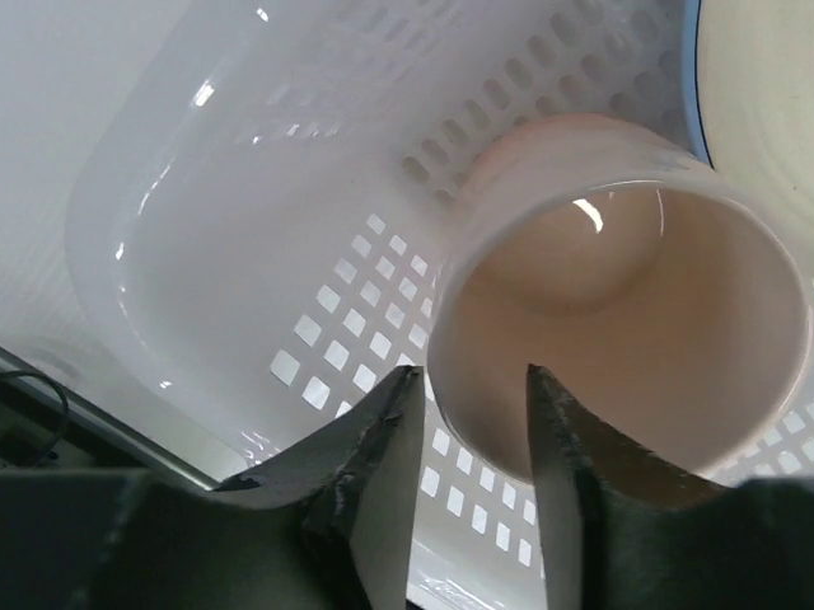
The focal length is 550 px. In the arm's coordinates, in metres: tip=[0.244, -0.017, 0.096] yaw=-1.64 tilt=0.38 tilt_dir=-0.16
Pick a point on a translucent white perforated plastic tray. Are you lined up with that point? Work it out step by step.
Translucent white perforated plastic tray: at (419, 75)
Where the gripper would land: (456, 256)
Error right in the picture: about -0.012 m
Error up in the picture: about 0.069 m
Picture right, in the arm's axes = (cos(yaw), sin(yaw)) = (cos(-1.64), sin(-1.64)) = (-0.069, -0.998)
Picture up, in the arm's axes = (-sin(yaw), cos(yaw)) = (0.998, -0.069)
Move = error right * picture right + error up * picture up = -0.012 * (-0.069, -0.998) + 0.069 * (0.998, -0.069) = (0.070, 0.007) m
Target = tip + move = (0.244, -0.017) + (0.070, 0.007) = (0.314, -0.010) m
Distance to move = sqrt(0.070^2 + 0.007^2) = 0.070 m
Lined up (within 0.02 m)? 0.070 >= 0.02, so no
